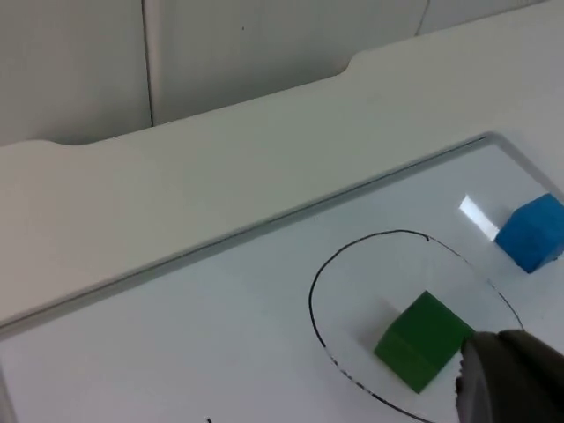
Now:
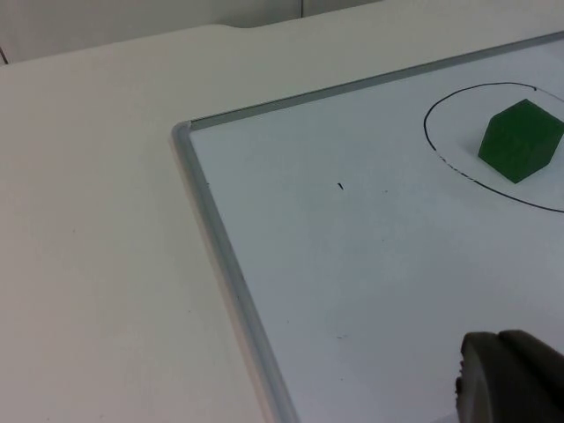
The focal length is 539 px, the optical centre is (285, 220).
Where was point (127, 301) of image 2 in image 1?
out of view
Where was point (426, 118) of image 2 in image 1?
[311, 293]
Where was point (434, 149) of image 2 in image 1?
[324, 345]
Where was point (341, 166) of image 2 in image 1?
[210, 386]
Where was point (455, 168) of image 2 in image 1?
[349, 375]
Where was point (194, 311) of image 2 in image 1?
out of view
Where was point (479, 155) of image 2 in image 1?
[376, 352]
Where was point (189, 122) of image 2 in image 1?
out of view
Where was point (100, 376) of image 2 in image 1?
out of view
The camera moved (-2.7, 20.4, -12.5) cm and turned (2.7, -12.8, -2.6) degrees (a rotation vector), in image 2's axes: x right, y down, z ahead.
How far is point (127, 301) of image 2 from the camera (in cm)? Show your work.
Match in image 1: out of view, so can't triangulate
Estimated depth ≈ 44.6 cm
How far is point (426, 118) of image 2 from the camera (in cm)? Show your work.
Match in image 1: (311, 293)
Lens distortion: small
Corrected for the turn = (311, 293) rotated by (-2.7, 12.8, 2.6) degrees = (432, 326)
Shift in y = 326 - 118 = 208 px
Pixels from centre = 326 - 220 = 106 px
Depth = (focal length * move down - pixels from centre * move ahead) / shift = (539 * 20.4 - 106 * (-12.5)) / 208 = (10995.6 - (-1325)) / 208 = 12320.6 / 208 = 59.2 cm
